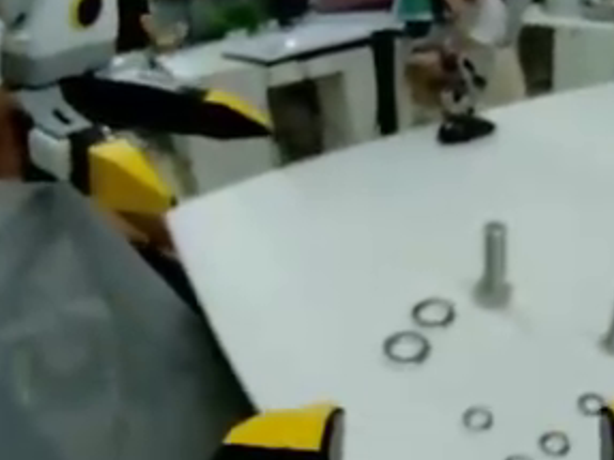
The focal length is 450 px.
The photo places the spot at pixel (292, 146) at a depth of 2.645 meters.
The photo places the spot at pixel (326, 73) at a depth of 2.292 meters.
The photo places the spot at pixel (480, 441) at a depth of 0.228 meters.
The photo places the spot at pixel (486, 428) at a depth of 0.234 meters.
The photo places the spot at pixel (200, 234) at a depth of 0.531 meters.
